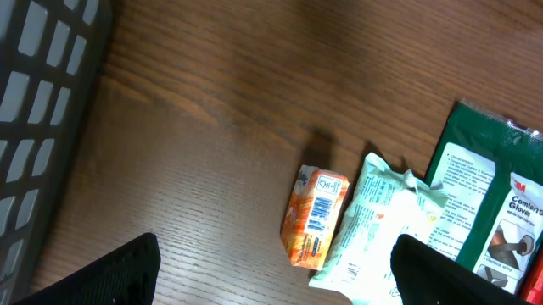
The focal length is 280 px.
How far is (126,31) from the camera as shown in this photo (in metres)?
0.24

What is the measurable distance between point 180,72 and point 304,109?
11.6cm

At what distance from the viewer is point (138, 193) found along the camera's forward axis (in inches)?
9.50

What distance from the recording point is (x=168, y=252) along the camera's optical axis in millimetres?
245

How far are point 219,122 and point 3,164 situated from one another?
14.3 centimetres

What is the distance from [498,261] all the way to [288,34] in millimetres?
291

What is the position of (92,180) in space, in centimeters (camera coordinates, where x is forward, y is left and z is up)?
(23.7, 15.8, -2.5)

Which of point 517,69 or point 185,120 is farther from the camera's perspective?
point 517,69

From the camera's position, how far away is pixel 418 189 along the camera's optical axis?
0.801 feet

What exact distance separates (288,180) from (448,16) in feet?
0.74

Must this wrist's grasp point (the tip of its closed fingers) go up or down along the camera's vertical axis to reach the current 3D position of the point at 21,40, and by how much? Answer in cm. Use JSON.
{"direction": "up", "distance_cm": 8.9}

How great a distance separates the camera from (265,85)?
0.823 feet

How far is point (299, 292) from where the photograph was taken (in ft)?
0.84

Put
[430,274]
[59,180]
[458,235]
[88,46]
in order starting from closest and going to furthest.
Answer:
[430,274]
[88,46]
[59,180]
[458,235]

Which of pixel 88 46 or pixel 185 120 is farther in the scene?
pixel 185 120

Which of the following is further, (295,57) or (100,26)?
(295,57)

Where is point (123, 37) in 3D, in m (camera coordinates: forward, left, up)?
(0.237, 0.131, 0.100)

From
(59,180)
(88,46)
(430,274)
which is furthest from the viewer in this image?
(59,180)

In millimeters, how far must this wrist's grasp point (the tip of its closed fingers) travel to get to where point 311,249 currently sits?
120

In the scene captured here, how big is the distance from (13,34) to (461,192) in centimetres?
33.9

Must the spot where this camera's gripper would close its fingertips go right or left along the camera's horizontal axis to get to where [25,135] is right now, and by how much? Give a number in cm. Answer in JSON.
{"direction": "left", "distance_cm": 14.2}

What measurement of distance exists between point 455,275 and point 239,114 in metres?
0.21

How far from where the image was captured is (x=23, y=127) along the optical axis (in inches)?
6.05

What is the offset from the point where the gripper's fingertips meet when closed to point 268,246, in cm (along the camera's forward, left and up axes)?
(15.9, 0.4, -5.3)

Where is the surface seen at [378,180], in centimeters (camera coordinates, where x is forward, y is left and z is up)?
(23.9, -9.1, -2.5)

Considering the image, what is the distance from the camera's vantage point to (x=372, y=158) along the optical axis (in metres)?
0.25

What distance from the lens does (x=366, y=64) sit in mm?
260
